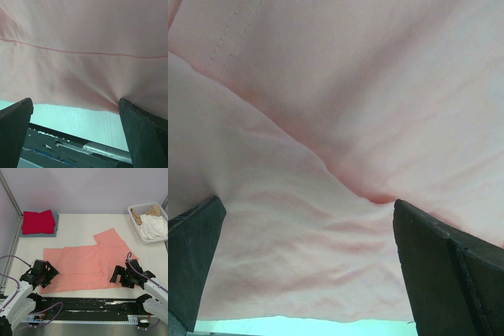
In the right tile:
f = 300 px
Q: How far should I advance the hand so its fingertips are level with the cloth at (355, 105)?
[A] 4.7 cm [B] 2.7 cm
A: [A]
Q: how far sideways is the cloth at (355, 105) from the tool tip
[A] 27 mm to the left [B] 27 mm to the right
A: [B]
